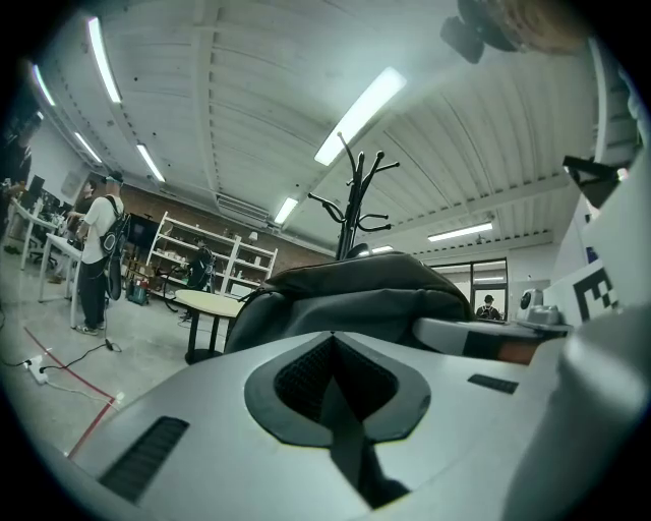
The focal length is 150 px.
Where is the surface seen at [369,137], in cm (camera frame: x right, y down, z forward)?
(41.3, -121.2, 125.5)

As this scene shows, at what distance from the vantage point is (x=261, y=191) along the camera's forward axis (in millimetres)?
2832

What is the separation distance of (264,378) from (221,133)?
2781 mm

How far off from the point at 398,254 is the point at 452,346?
0.099 m

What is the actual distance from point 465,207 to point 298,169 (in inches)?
104.46

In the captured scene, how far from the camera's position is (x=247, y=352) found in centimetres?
7.2

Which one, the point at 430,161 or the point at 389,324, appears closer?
the point at 389,324

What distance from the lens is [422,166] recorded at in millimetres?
1586

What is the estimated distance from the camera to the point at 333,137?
3.988ft

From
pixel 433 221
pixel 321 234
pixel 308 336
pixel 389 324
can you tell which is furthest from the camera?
pixel 321 234

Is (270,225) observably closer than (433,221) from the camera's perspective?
No

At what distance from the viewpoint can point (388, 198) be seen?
7.853ft

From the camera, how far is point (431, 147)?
4.237ft

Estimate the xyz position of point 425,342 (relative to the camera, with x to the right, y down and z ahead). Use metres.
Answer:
(0.082, 0.070, 0.108)

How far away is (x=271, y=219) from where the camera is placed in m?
3.779

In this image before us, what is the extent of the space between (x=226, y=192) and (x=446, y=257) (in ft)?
18.428

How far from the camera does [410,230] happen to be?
2.989 meters
